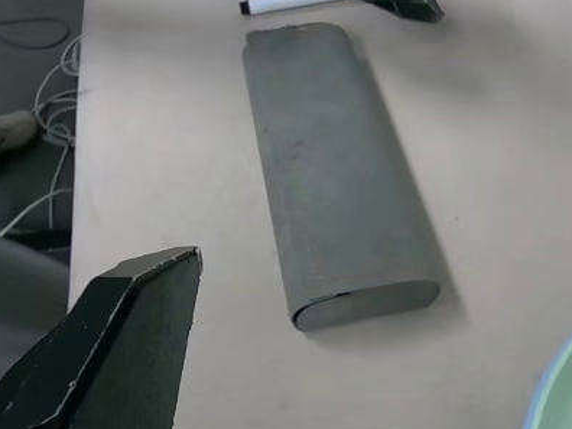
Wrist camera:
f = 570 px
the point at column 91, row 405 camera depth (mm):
65
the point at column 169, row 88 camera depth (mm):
294
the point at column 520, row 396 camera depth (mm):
203
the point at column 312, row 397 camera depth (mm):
208
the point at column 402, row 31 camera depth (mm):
302
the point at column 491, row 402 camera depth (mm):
202
